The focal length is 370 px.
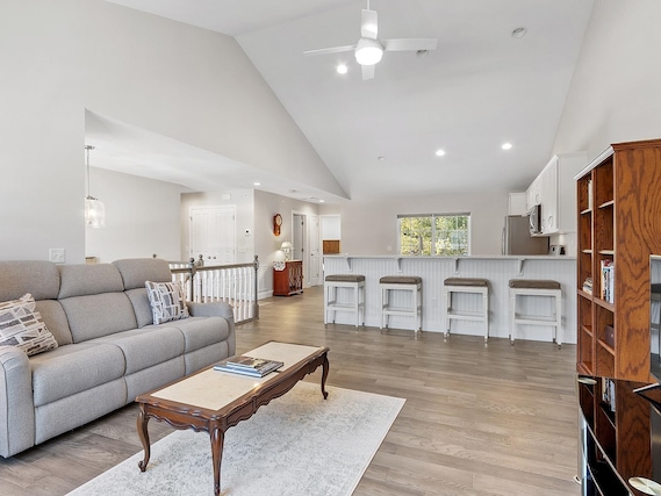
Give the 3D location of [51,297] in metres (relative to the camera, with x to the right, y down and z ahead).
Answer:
(-2.21, 0.40, 2.91)

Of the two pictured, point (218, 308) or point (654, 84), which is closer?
point (654, 84)

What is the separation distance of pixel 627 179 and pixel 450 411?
6.19ft

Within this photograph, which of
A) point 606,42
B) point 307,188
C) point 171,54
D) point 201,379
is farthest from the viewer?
point 307,188

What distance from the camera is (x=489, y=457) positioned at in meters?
2.16

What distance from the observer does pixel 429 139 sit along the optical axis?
260 inches

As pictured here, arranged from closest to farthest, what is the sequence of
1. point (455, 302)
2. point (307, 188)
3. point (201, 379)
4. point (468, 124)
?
point (201, 379), point (455, 302), point (468, 124), point (307, 188)

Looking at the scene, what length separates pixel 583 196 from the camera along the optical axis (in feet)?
10.6

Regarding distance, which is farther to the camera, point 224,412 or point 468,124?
point 468,124

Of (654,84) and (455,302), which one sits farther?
(455,302)

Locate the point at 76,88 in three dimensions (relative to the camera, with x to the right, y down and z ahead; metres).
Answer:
(-2.26, -1.42, 3.28)

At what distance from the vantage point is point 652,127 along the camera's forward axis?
2.54m

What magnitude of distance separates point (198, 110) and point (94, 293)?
2493 mm

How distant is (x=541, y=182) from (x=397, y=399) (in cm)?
401

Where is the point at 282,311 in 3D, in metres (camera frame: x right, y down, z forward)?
(-0.85, 1.14, 6.65)

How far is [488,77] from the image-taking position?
5.09 m

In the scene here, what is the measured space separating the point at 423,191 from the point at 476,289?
4.53 meters

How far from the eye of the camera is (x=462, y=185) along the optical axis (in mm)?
8291

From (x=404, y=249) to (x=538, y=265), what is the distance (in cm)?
470

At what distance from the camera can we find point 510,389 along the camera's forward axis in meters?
3.14

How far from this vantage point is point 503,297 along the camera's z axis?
4942 mm

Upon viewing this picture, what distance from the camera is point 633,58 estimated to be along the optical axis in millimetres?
2822

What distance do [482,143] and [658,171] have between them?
179 inches
